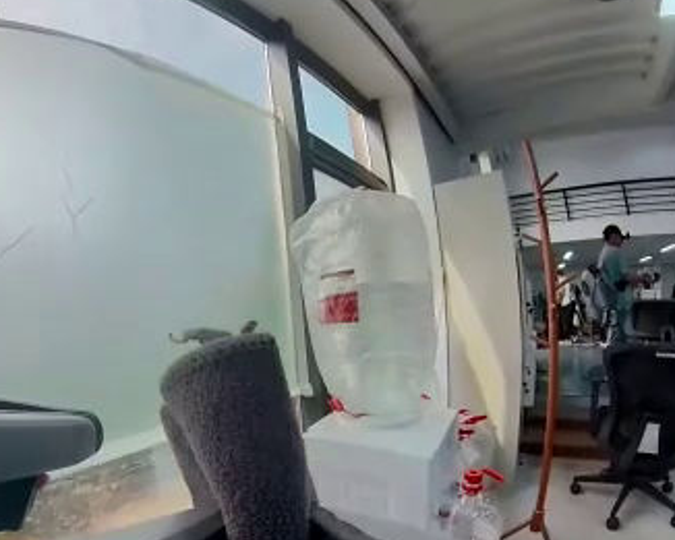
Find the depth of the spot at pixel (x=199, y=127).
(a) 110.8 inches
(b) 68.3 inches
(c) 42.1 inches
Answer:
(c)
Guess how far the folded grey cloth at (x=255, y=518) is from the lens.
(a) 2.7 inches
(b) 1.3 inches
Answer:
(a)
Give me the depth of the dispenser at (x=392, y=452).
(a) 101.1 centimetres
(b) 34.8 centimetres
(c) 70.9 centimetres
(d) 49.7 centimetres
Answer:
(d)
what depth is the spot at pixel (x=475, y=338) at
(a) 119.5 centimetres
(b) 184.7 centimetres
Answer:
(b)
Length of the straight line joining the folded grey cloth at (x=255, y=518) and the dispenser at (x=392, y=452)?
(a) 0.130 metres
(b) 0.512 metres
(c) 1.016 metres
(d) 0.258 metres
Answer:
(b)
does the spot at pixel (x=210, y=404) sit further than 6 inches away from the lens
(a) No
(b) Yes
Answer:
(a)
